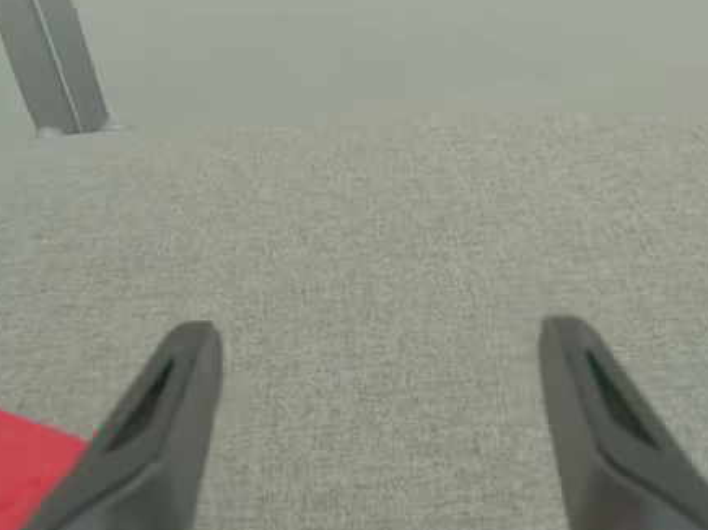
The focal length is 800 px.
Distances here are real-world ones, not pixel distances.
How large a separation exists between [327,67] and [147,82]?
174 millimetres

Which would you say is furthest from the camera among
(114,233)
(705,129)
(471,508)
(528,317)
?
(705,129)

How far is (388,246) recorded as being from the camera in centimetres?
30.5

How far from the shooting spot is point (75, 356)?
0.878 feet

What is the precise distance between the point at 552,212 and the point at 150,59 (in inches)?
21.65

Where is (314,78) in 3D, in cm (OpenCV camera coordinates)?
(-3.7, -17.8, 78.2)

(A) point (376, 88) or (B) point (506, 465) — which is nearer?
(B) point (506, 465)

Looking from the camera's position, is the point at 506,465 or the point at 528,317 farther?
the point at 528,317

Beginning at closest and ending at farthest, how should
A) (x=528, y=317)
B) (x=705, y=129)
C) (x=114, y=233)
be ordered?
(x=528, y=317) → (x=114, y=233) → (x=705, y=129)

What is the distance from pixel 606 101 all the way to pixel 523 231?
0.137m

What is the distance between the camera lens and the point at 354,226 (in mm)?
319

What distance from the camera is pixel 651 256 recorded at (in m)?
0.285

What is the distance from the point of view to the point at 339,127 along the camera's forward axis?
1.363ft

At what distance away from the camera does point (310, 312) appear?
27.6 centimetres

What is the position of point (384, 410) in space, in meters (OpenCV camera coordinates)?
(0.009, 0.043, 0.235)

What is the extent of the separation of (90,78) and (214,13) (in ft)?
0.451

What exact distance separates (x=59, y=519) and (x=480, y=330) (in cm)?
19.6

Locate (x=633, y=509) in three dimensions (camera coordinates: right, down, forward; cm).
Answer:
(2.7, 2.4, 7.8)

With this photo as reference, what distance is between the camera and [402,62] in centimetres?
77.7

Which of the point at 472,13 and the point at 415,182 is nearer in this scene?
the point at 415,182

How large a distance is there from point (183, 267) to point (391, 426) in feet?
0.380

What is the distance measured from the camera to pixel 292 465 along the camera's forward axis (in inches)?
8.74

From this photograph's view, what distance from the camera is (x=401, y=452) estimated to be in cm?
22.3
